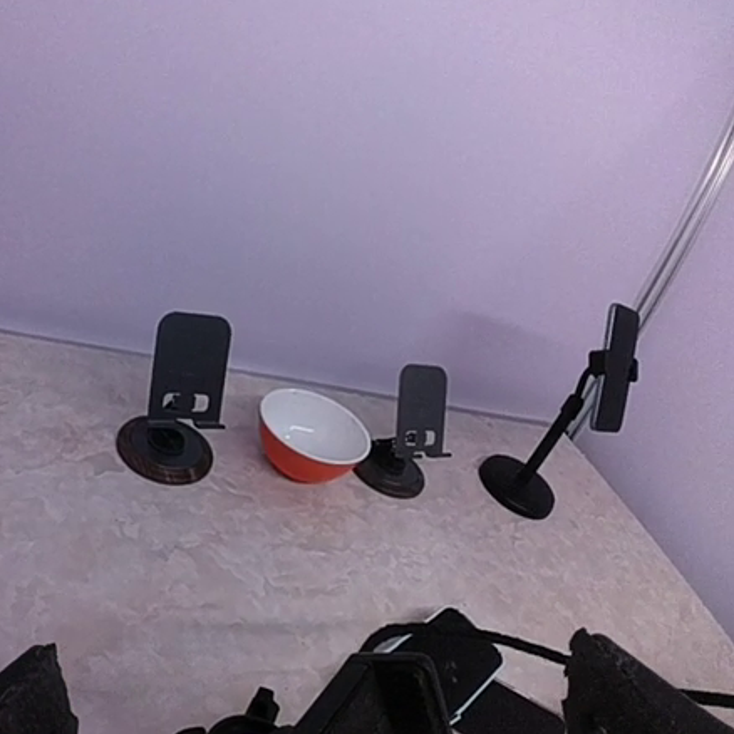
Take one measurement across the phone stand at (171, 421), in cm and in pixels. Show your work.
Physical size ≈ 15.3 cm
Endpoints: (155, 481), (201, 315)
Size in the image = √((201 - 155)² + (481 - 315)²) = 172 px
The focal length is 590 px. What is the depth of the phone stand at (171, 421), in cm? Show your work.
Depth = focal length × physical size / size in the image = 590 × 15.3 / 172 = 52.5 cm
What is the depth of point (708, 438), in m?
0.788
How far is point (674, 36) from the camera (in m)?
0.644
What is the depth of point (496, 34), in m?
0.596
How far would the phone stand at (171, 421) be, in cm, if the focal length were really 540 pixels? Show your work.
Depth = focal length × physical size / size in the image = 540 × 15.3 / 172 = 48.0 cm
